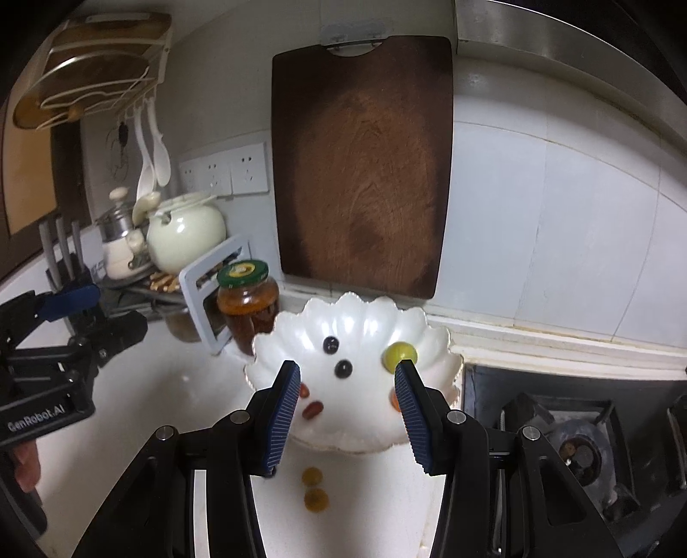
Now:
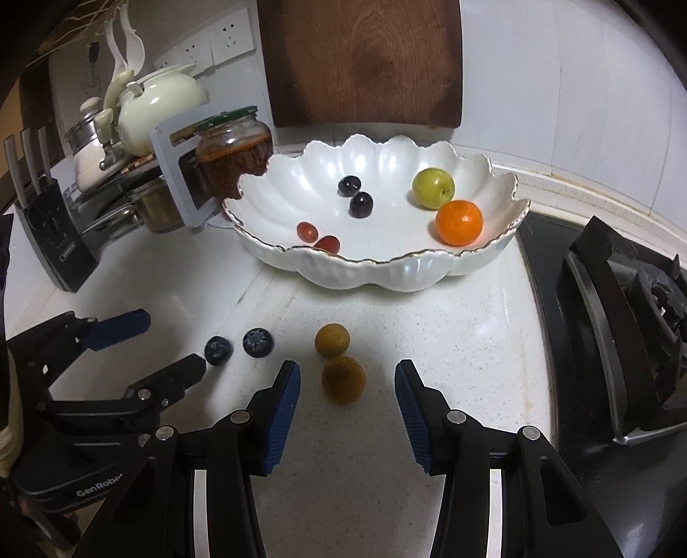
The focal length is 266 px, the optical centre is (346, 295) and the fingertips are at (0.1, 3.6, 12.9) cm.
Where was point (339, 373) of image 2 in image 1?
[314, 498]
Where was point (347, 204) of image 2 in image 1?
[334, 363]
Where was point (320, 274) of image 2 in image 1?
[306, 437]
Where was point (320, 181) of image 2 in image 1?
[316, 339]
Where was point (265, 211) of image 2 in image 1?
[271, 368]
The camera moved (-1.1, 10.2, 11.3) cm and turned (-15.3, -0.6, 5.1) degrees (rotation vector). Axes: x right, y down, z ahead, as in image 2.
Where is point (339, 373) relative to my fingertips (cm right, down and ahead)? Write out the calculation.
Same point in image 1: (314, 498)
Lens distortion: too large to triangulate
Estimated depth: about 14.5 cm
Right of the camera = (x - centre x) * depth / focal length = (339 - 346) * 14.5 / 266 = -0.4 cm
Down from the camera = (y - centre y) * depth / focal length = (373 - 295) * 14.5 / 266 = 4.3 cm
Offset = (right, down, depth) - fingertips = (-0.4, 4.3, 14.5) - (0.1, 3.6, 12.9) = (-0.5, 0.7, 1.6) cm
Between the fingers? maybe
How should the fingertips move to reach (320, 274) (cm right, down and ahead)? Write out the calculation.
Same point in image 1: (306, 437)
Lens distortion: too large to triangulate
Estimated depth: about 16.4 cm
Right of the camera = (x - centre x) * depth / focal length = (320 - 346) * 16.4 / 266 = -1.6 cm
Down from the camera = (y - centre y) * depth / focal length = (274 - 295) * 16.4 / 266 = -1.3 cm
Offset = (right, down, depth) - fingertips = (-1.6, -1.3, 16.4) - (0.1, 3.6, 12.9) = (-1.7, -4.9, 3.5) cm
Between the fingers? no
